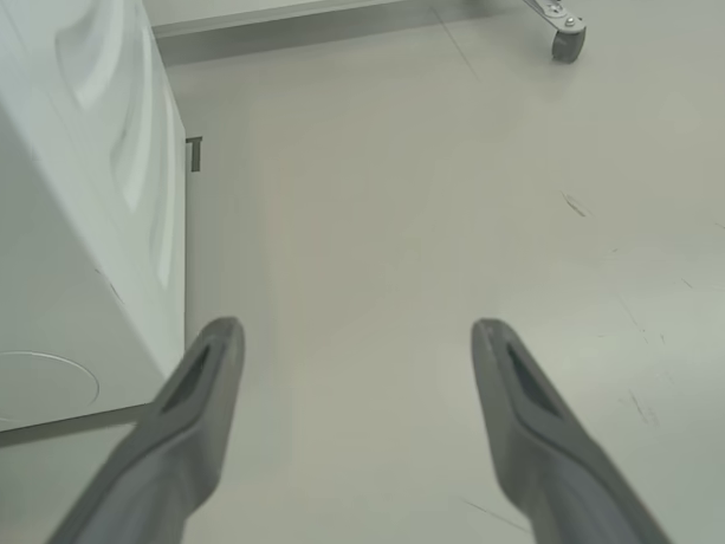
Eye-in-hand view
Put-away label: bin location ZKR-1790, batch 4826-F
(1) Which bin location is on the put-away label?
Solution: The bin location is ZKR-1790.
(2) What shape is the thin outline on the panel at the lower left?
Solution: Rounded, like an oval
(3) Is distance camera to the caster at pixel (564, 43) smaller than 180 cm? (Y/N)
Solution: Y
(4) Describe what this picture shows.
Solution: Two grey gripper fingers reach over a pale, scuffed floor, with a white object on the left and a wheel on a metal bracket at the top right.
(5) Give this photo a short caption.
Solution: Open gripper over a scuffed floor
